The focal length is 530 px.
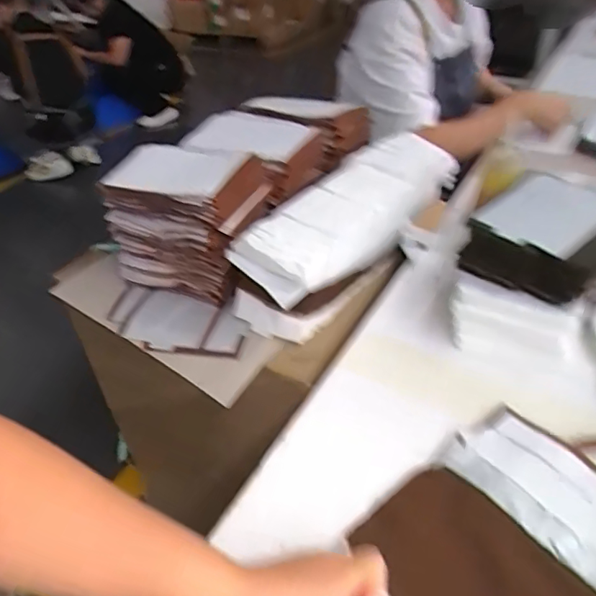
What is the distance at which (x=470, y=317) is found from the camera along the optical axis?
23.69 inches

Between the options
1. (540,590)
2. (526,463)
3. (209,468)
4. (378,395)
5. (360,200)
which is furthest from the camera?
(209,468)

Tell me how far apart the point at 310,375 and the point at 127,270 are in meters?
0.34

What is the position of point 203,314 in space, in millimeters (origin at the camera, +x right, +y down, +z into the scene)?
(-134, 23, 742)

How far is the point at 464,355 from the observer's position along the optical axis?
615 millimetres

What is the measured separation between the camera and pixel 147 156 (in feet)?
2.65

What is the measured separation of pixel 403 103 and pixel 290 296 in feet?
1.99

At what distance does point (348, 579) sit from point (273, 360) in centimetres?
33.0

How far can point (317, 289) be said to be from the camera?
642 millimetres

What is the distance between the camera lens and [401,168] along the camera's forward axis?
30.87 inches

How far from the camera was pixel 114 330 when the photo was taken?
0.73 meters

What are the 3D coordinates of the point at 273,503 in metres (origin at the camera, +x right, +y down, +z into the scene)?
(-0.022, 0.188, 0.482)

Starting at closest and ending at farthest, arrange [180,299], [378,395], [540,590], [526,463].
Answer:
[540,590] < [526,463] < [378,395] < [180,299]

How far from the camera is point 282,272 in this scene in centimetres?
61.5

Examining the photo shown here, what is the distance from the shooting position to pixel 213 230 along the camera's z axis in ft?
2.23

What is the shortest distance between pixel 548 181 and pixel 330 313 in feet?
0.99

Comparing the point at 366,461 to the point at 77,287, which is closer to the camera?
the point at 366,461

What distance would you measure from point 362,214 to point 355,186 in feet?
0.23

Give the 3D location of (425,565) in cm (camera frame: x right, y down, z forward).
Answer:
(10.2, 21.5, 42.2)

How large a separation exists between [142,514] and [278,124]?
679mm

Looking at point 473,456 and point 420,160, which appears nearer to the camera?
point 473,456

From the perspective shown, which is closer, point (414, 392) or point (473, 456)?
point (473, 456)

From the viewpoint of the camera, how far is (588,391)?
57.0cm
